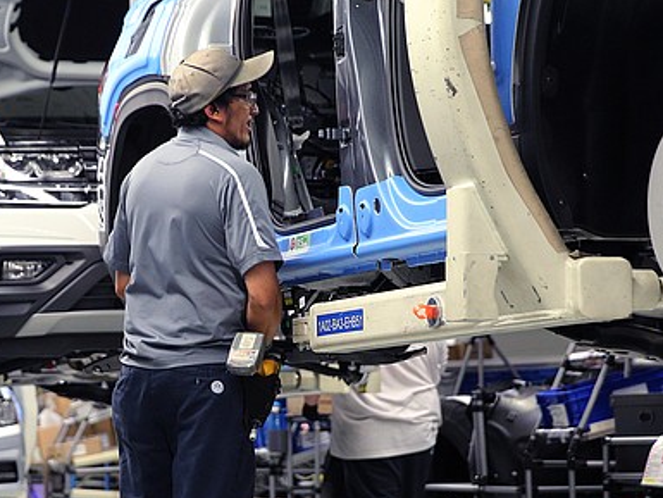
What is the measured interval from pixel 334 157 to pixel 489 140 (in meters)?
1.74

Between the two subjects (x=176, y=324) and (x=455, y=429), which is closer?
(x=176, y=324)

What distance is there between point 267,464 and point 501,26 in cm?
745

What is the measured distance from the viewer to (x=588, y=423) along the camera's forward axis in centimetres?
915

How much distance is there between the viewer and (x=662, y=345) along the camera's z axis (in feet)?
16.6

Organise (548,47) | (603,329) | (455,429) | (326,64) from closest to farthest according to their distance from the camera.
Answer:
(548,47) → (603,329) → (326,64) → (455,429)

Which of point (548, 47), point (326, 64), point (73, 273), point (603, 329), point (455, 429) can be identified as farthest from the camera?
point (455, 429)

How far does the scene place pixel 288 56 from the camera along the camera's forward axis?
5848mm

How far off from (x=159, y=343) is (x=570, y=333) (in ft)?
3.95

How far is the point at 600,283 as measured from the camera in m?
4.11

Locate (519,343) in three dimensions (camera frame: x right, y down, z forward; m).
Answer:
(1.29, 0.65, 11.97)

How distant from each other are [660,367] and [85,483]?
27.1 feet

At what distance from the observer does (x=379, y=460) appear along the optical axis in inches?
341

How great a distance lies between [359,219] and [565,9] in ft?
3.39

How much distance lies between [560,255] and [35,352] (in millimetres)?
4020

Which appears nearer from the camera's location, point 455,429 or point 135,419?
point 135,419

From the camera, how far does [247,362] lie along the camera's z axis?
4.65 metres

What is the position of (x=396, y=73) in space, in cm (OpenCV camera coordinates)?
(18, -49, 489)

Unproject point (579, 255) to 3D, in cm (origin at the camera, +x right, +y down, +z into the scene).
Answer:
(61, 2, 430)

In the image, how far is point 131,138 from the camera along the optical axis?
6543 millimetres

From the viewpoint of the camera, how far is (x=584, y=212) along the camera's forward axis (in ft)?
14.3

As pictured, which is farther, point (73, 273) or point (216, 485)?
point (73, 273)

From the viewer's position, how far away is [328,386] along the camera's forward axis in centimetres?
790
